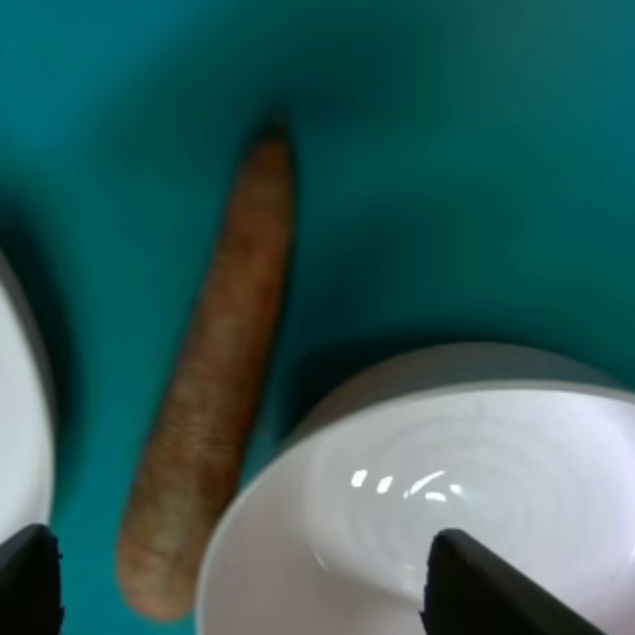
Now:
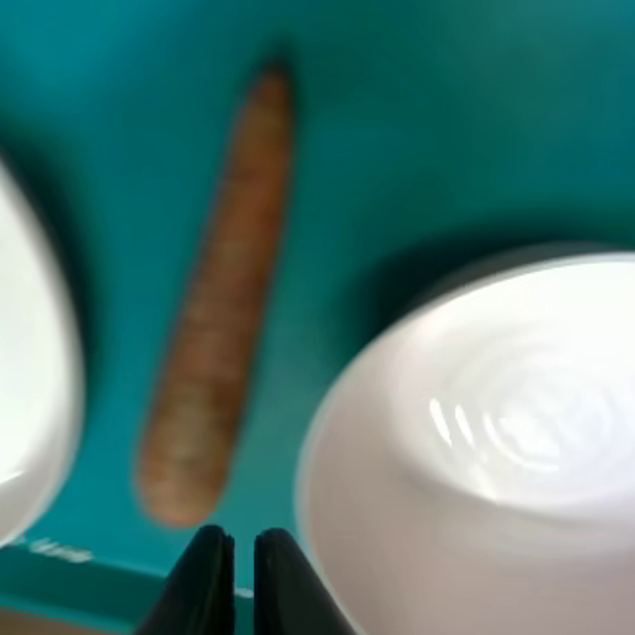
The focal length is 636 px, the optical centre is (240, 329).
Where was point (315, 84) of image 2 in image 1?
[318, 148]
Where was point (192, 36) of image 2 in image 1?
[185, 93]
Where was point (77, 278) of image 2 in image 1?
[55, 344]
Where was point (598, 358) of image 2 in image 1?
[620, 446]
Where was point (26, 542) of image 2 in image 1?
out of view
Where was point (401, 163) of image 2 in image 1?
[410, 234]
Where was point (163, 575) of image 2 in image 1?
out of view
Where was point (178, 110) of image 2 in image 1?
[169, 171]
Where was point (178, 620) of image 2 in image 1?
on the gripper
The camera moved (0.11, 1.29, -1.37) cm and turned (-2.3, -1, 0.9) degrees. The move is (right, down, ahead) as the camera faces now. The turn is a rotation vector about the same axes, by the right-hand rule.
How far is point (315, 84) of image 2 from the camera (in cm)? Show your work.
Match in image 1: (318, 148)
Lens distortion: small
Without the rotation = (318, 148) rotated by (2.3, 1, -0.9) degrees = (327, 118)
Disparity in y = 118 - 84 = 34 px
Pixels from centre = 118 - 329 = -211 px
Depth = (focal length * move down - pixels from centre * move ahead) / disparity = (636 * 1.29 - (-211) * (-1.37)) / 34 = (820.44 - 289.07) / 34 = 531.37 / 34 = 15.6 cm
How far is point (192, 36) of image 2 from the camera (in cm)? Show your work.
Match in image 1: (185, 93)
Lens distortion: small
Without the rotation = (185, 93) rotated by (2.3, 1, -0.9) degrees = (191, 65)
Disparity in y = 65 - 36 = 29 px
Pixels from centre = 65 - 329 = -264 px
Depth = (focal length * move down - pixels from centre * move ahead) / disparity = (636 * 1.29 - (-264) * (-1.37)) / 29 = (820.44 - 361.68) / 29 = 458.76 / 29 = 15.8 cm
